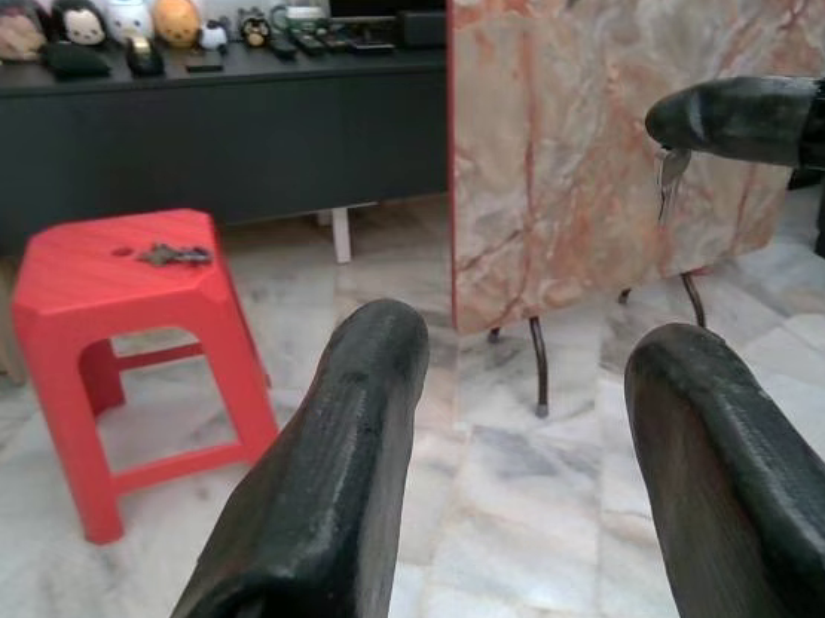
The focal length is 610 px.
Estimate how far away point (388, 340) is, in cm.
9.2
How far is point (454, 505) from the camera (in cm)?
107.2
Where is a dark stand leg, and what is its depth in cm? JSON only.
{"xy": [532, 320], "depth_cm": 121.5}
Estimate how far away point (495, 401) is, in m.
1.28
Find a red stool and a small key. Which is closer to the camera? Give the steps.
Red stool: at (83, 293), depth ≈ 82.9 cm
Small key: at (672, 159), depth ≈ 27.4 cm
Comparison: 27.4 < 82.9
Closer: small key
